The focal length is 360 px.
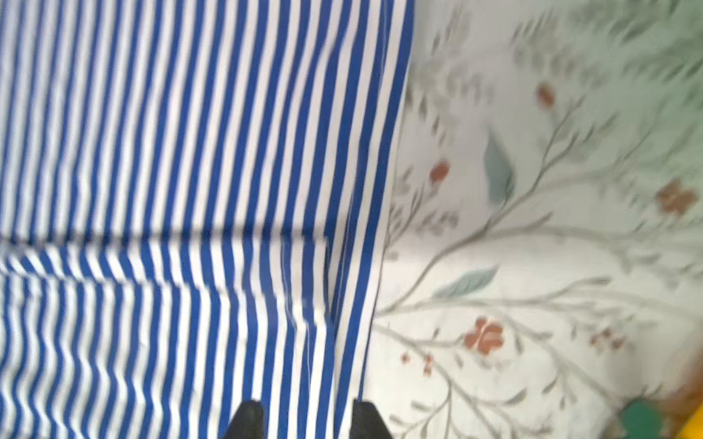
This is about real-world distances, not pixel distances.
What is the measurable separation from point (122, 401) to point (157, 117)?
0.129 meters

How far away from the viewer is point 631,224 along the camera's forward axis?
6.48 inches

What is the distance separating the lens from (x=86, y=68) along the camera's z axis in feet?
0.510

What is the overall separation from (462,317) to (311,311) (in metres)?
0.066

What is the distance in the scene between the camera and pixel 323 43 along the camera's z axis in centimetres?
15.8

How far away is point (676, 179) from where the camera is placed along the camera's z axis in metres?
0.164

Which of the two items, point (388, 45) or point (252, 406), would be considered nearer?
point (252, 406)

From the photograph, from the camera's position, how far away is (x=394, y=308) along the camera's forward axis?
165mm

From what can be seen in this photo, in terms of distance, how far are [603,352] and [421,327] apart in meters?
0.075

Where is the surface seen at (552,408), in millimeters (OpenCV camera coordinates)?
(84, 76, 169)

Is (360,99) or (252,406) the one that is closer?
(252,406)

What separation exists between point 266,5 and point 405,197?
0.327 feet

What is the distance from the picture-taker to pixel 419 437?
168mm

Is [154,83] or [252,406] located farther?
[154,83]

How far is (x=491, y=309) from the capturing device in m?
0.166

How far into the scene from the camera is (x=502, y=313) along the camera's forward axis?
16.6cm

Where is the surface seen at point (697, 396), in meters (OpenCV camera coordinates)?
(0.140, 0.068, 0.169)

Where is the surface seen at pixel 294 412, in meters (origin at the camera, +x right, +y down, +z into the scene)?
(-0.028, 0.083, 0.166)

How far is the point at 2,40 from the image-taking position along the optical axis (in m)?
0.154

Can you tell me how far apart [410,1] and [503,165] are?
0.075 meters

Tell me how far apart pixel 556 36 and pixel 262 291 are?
0.523 feet
